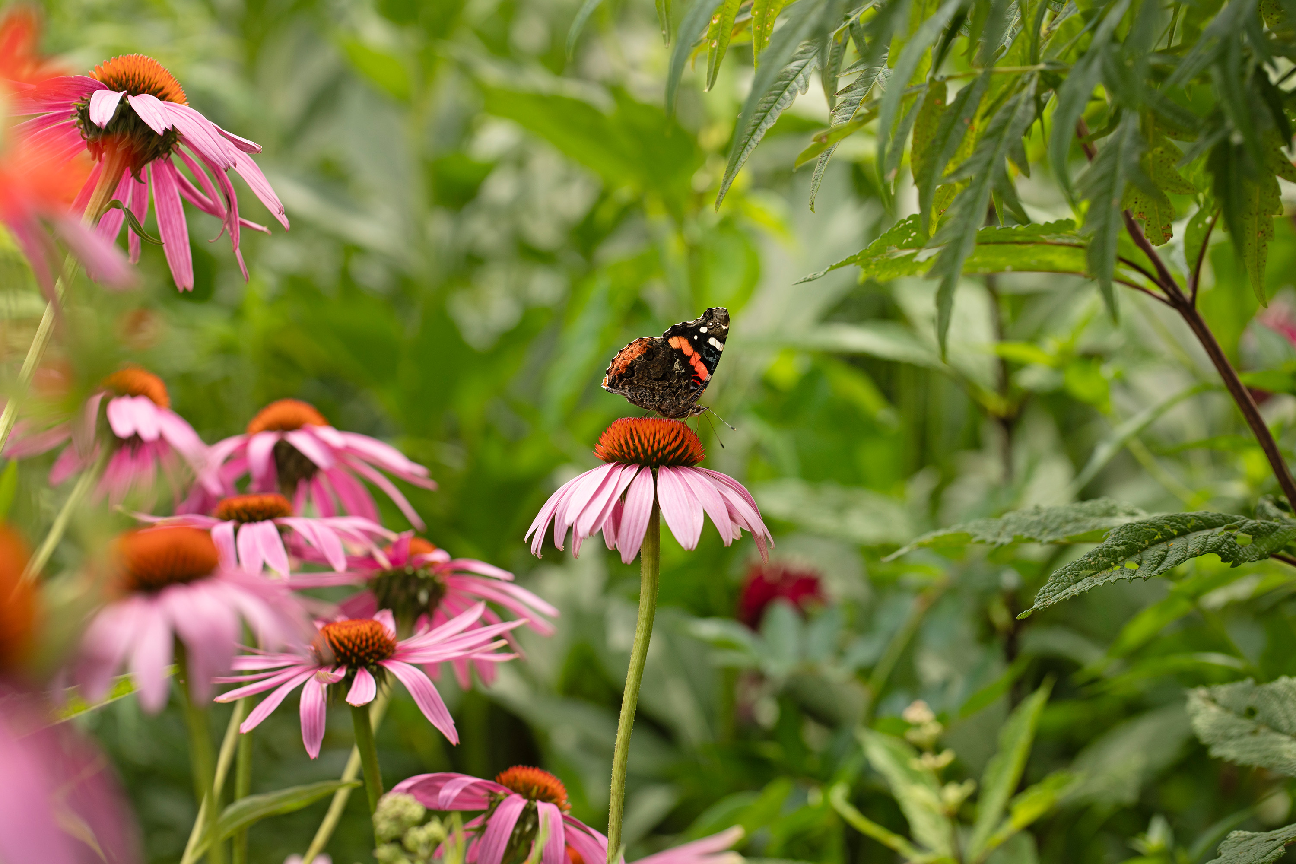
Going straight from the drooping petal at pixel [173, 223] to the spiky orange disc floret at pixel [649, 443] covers 15.9 centimetres.
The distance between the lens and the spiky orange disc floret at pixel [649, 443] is 36.1 centimetres.
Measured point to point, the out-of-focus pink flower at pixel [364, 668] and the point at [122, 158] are 15.8 centimetres apart.
